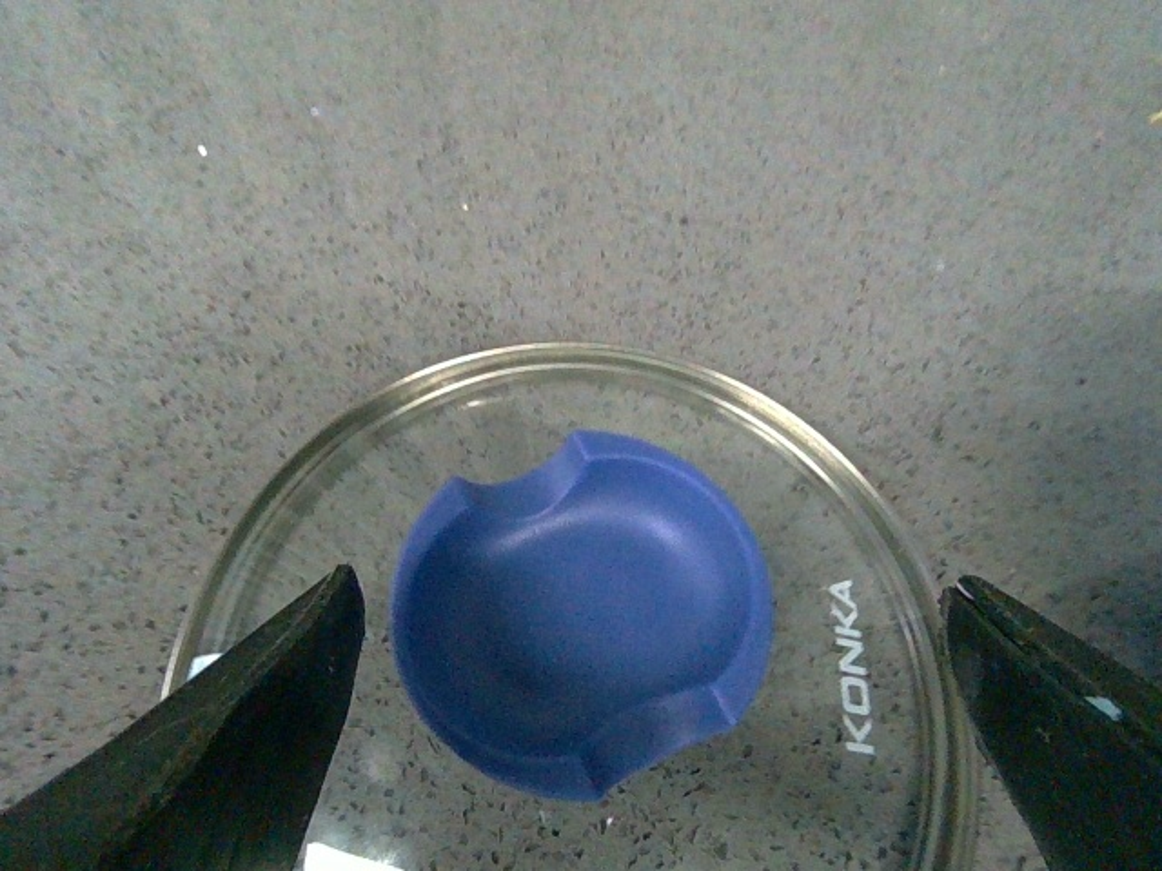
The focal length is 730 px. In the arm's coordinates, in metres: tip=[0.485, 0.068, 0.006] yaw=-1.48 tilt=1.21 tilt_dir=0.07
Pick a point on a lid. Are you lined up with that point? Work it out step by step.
Lid: at (845, 770)
Spot straight below the gripper: (626, 648)
Error right in the image ≈ 0.052 m
Error up in the image ≈ -0.005 m
Image right, in the arm's axes = (cos(yaw), sin(yaw)) = (cos(-1.48), sin(-1.48)) = (0.091, -0.996)
Image up, in the arm's axes = (-sin(yaw), cos(yaw)) = (0.996, 0.091)
Move = error right × image right + error up × image up = 0.052 × (0.091, -0.996) + (-0.005) × (0.996, 0.091) = (0.000, -0.052) m
New position = tip + move = (0.485, 0.068) + (0.000, -0.052) = (0.485, 0.016) m
Length of the move = √(0.000² + (-0.052)²) = 0.052 m
Lined up (within 0.02 m)? 0.052 ≥ 0.02, so no
